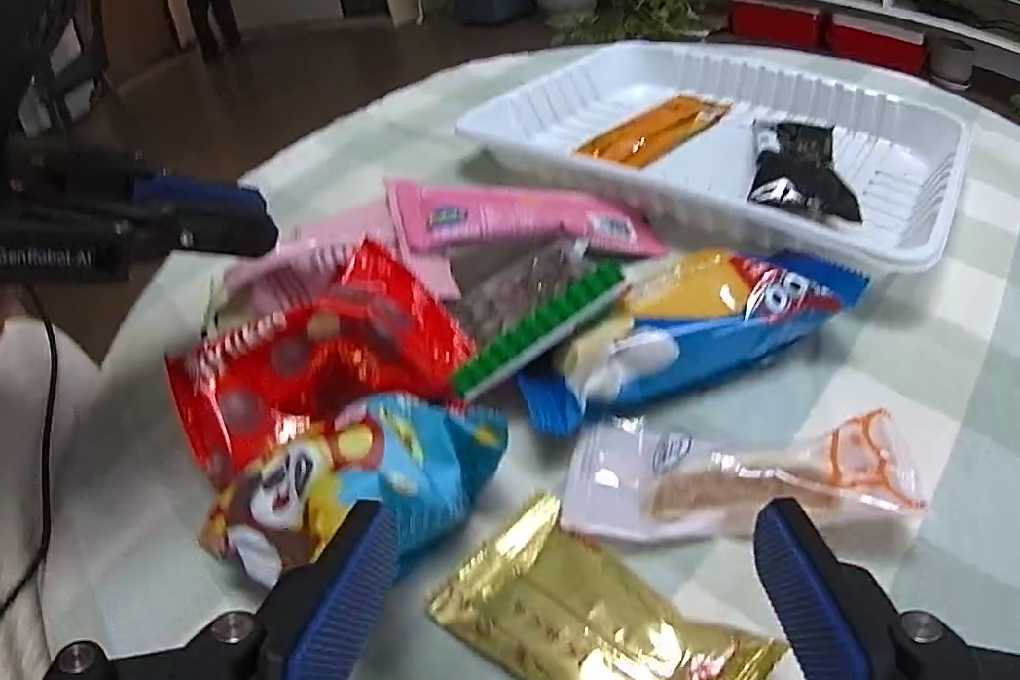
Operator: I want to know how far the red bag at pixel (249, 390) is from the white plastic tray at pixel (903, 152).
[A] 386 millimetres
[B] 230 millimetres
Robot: [A] 386 millimetres
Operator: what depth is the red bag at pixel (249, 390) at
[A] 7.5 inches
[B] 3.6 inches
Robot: [A] 7.5 inches
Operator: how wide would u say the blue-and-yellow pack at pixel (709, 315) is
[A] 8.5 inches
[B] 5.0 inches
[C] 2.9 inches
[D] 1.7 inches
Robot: [D] 1.7 inches
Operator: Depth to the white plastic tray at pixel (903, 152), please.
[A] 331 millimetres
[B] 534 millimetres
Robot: [A] 331 millimetres
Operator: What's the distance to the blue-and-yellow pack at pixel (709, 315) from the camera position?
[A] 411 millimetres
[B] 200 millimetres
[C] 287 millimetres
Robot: [B] 200 millimetres
